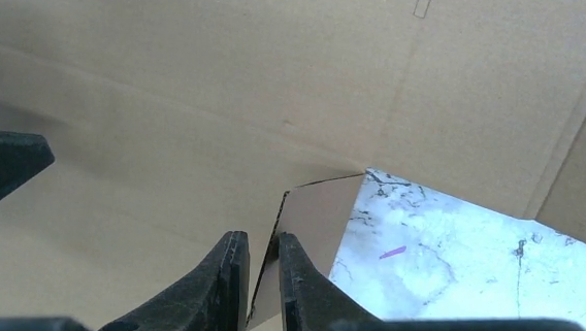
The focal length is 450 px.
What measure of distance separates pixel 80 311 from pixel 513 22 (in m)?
0.239

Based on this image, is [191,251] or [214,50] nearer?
[214,50]

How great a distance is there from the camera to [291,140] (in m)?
0.190

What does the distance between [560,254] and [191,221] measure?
15.6 centimetres

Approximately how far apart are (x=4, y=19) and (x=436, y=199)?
208 millimetres

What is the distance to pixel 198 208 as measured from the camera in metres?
0.204

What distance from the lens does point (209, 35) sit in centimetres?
18.7

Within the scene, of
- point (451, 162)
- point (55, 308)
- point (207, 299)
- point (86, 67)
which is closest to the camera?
point (207, 299)

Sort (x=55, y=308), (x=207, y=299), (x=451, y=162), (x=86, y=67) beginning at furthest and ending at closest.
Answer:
(x=55, y=308) > (x=86, y=67) > (x=451, y=162) > (x=207, y=299)

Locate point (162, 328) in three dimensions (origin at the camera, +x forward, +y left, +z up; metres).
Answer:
(0.070, 0.021, -0.026)

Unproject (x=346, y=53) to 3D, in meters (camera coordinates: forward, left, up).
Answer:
(0.179, -0.021, 0.044)

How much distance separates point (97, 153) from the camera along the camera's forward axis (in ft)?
0.681

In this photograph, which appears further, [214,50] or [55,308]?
[55,308]

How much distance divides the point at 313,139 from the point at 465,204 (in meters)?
0.067

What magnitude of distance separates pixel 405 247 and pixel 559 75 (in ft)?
0.285

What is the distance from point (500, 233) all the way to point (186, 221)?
136 millimetres

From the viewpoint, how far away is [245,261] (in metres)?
0.135

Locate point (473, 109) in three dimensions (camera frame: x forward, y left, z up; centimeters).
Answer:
(17.4, -6.9, 2.1)

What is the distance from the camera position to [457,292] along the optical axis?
19.0cm

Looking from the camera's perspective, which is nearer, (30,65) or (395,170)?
(395,170)

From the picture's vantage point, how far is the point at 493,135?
17.5 cm

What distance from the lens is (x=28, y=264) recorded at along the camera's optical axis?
228 mm

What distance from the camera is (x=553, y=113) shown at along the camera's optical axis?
0.170 metres
